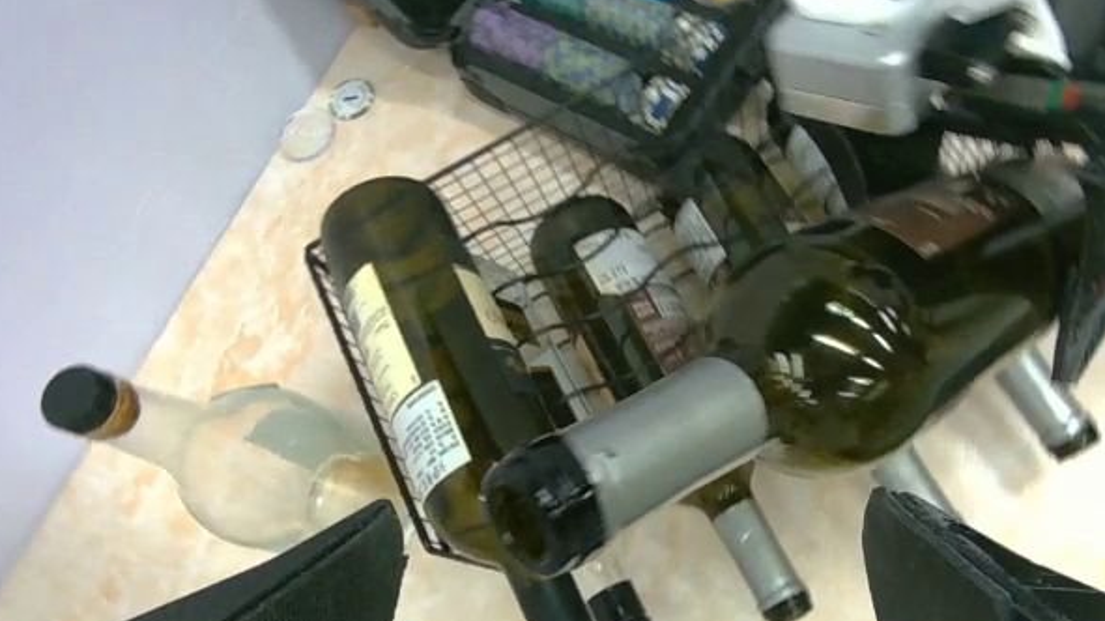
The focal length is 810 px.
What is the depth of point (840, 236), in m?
0.230
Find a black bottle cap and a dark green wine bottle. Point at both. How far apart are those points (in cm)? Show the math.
Black bottle cap: at (83, 389), depth ≈ 33.2 cm
Dark green wine bottle: at (604, 279), depth ≈ 49.0 cm
Offset across the image ≈ 22.0 cm
Depth offset = 49.0 − 33.2 = 15.8 cm
Straight-line distance = √(offset across the image² + depth offset²) = √(22.0² + 15.8²) = 27.1 cm
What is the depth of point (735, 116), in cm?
57.9
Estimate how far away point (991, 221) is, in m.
0.255
